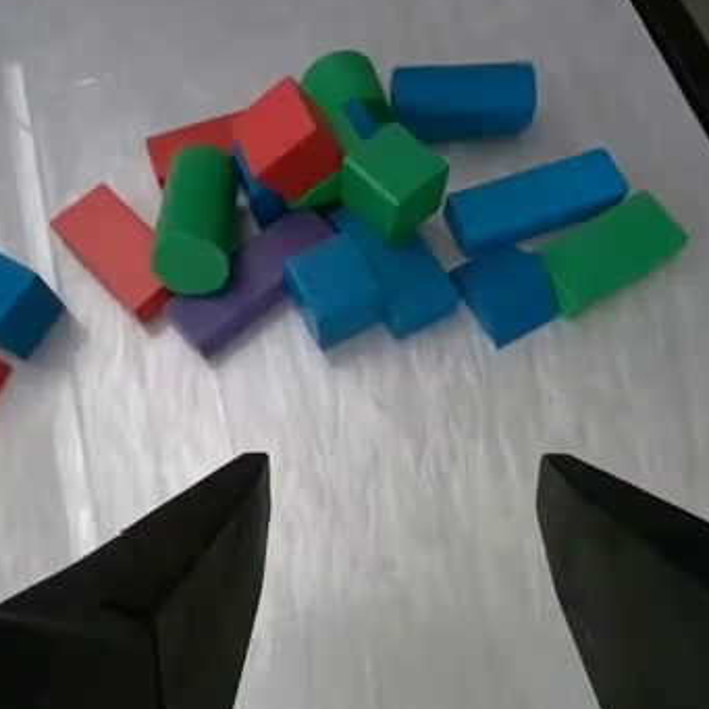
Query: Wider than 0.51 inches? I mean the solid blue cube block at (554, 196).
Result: yep
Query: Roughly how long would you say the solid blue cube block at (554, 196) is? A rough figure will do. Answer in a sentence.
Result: The longest visible dimension of the solid blue cube block at (554, 196) is 3 inches.
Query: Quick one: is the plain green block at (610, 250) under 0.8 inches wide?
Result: nope
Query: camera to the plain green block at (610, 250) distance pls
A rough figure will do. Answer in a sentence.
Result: The scene depth at the plain green block at (610, 250) is 11 inches.
